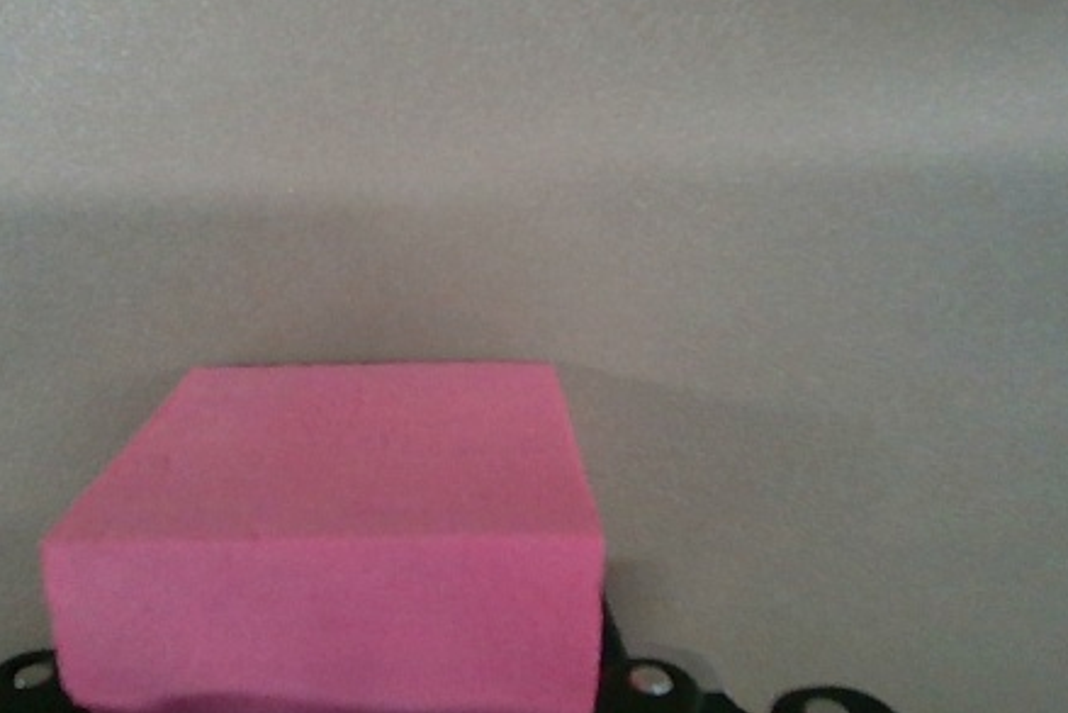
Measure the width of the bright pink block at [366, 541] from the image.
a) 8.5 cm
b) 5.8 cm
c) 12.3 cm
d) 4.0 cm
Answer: b) 5.8 cm
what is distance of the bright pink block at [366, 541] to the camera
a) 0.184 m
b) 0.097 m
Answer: b) 0.097 m
